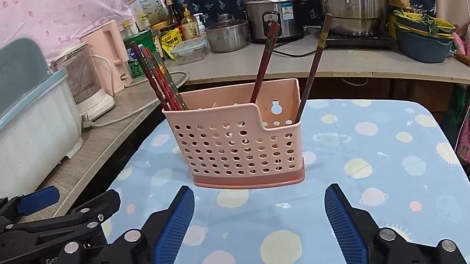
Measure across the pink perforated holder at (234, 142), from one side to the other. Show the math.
True size ~ 15.9 cm
Edge pixels: (229, 86), (241, 188)
Size in the image = sqrt((241 - 229)**2 + (188 - 86)**2) = 103 px
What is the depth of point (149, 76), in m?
0.286
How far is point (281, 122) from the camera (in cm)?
35.2
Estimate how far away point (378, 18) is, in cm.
67.7
